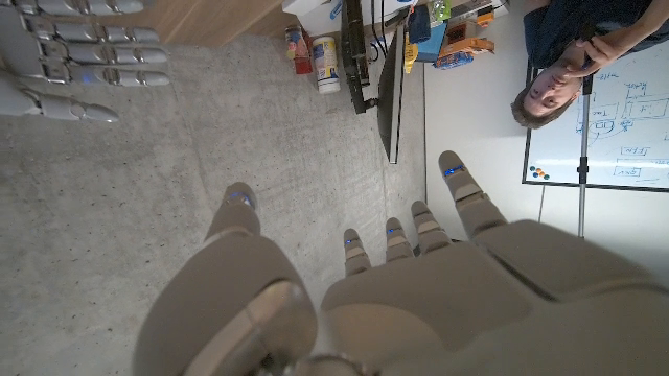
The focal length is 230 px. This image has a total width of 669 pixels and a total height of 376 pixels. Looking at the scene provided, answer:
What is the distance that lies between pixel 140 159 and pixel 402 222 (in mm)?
1814

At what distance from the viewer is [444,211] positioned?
2.323 meters

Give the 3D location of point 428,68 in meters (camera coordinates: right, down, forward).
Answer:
(0.815, -1.064, 2.044)

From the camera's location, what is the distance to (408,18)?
93.5 cm

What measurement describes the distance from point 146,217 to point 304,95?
0.800 meters

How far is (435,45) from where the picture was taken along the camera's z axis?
1403 mm

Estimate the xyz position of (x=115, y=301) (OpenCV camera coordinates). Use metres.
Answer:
(-0.638, 0.272, 0.672)

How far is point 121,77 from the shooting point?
28.2 centimetres

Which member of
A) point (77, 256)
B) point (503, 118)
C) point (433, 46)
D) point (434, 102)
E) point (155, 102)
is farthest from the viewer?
point (434, 102)

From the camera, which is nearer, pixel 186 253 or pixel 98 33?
pixel 98 33

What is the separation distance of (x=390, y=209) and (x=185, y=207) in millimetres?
1428

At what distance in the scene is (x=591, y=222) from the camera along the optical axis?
1.633 metres

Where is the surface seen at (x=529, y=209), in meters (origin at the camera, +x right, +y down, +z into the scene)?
(1.547, 0.073, 1.849)

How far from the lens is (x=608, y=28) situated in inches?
32.77

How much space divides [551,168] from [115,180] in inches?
86.16

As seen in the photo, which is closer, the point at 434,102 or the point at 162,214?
the point at 162,214

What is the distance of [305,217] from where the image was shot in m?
1.189

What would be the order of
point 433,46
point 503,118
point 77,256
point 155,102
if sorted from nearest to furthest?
1. point 77,256
2. point 155,102
3. point 433,46
4. point 503,118

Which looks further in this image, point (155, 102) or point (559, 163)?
point (559, 163)

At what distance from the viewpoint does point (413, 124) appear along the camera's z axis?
6.694 ft

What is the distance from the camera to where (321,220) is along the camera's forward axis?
1275 millimetres

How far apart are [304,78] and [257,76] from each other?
0.260 meters

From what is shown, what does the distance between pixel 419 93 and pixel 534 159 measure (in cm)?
100.8
